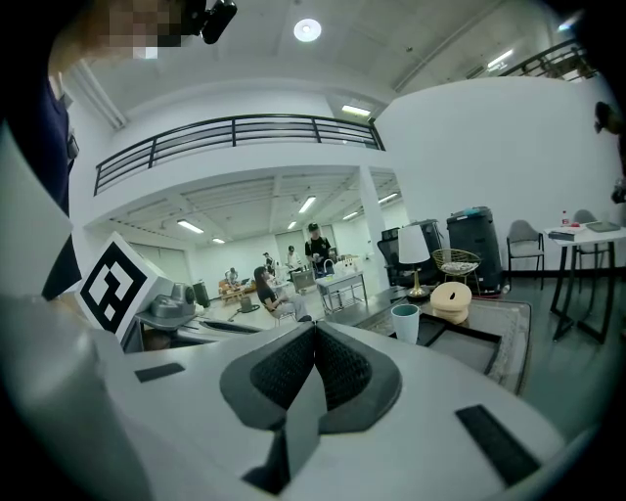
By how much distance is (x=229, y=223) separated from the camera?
4.376 meters

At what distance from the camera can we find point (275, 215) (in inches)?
183.48

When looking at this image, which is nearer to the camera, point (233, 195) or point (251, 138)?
point (251, 138)

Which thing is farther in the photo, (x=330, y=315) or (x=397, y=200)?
(x=397, y=200)

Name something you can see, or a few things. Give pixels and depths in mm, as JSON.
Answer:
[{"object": "cup", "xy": [404, 323], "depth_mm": 351}]

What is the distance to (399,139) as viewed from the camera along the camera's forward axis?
2381 millimetres

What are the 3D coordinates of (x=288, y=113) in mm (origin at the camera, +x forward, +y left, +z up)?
(2394, 522, 2832)

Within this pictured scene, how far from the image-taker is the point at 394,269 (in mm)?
1888

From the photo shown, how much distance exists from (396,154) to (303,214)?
3247mm

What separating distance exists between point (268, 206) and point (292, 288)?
2.618 metres

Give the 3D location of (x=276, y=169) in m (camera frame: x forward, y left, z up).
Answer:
(2.084, 0.570, 1.234)

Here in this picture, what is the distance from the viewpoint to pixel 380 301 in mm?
2119

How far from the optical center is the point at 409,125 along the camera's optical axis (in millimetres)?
2050

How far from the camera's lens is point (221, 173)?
5.732ft

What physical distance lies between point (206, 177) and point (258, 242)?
3903 millimetres

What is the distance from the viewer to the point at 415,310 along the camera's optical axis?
372 millimetres

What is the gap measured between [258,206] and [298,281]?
2460mm
